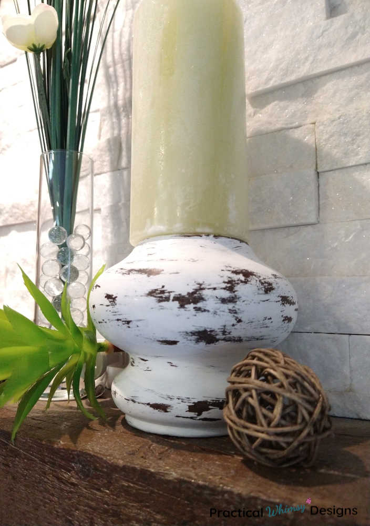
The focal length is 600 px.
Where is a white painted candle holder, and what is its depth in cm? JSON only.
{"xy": [187, 326], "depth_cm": 36.5}
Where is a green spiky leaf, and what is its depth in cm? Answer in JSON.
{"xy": [31, 400], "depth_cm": 39.7}
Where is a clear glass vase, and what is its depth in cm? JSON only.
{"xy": [65, 234], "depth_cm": 52.5}
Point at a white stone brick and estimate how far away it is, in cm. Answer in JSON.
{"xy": [282, 151], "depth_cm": 49.1}
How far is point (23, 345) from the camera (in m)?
0.397
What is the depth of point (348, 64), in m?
0.462
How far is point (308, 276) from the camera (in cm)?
47.0
